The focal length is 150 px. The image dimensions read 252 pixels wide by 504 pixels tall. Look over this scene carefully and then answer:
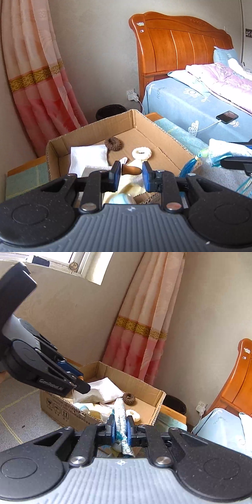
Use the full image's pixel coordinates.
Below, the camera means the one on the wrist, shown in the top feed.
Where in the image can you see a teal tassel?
(187, 169)

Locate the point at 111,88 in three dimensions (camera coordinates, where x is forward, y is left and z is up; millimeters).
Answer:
(1224, 126, 322)

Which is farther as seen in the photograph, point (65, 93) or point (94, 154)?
point (65, 93)

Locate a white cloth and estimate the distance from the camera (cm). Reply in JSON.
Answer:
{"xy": [87, 157], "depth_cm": 32.2}

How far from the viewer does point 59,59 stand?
27.89 inches

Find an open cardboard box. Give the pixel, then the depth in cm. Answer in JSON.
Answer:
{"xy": [152, 124], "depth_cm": 33.1}

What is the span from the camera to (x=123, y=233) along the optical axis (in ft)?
0.136

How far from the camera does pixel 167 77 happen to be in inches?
46.55

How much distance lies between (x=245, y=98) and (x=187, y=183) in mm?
897

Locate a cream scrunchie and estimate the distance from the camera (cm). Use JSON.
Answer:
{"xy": [142, 153], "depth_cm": 31.4}

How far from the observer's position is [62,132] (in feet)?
2.434

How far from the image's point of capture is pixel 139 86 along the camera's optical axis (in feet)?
4.388

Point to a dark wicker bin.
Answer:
(111, 112)

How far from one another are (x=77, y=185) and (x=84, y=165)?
8.96 inches

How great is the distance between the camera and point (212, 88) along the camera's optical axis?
2.772ft

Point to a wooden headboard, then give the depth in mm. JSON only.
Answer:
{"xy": [181, 44], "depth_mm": 1128}

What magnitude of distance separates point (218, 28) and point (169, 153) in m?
2.177

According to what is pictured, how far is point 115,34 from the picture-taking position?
1004 millimetres

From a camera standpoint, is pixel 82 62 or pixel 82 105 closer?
pixel 82 62

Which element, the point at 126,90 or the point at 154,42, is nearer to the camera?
the point at 154,42

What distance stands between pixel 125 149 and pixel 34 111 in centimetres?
54.9

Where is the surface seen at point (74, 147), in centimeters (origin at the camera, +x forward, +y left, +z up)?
(35.1, 13.0, -5.4)

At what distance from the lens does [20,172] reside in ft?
1.048
